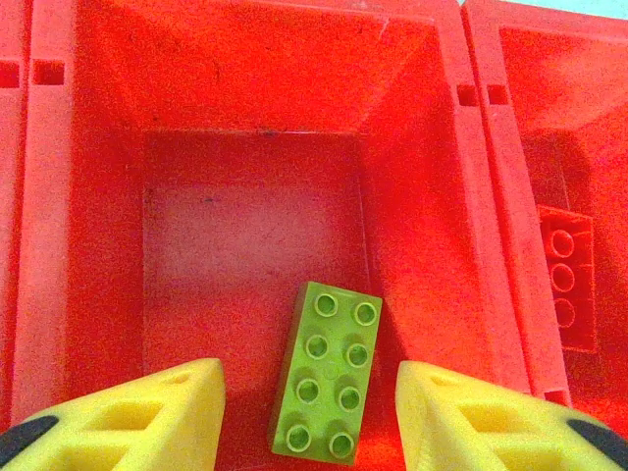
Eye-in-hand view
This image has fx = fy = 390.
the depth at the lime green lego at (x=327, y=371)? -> 5.7 in
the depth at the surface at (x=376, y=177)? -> 6.6 in
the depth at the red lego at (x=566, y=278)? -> 6.9 in
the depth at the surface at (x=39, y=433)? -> 2.3 in
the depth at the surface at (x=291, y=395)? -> 5.6 in
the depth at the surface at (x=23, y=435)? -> 2.3 in
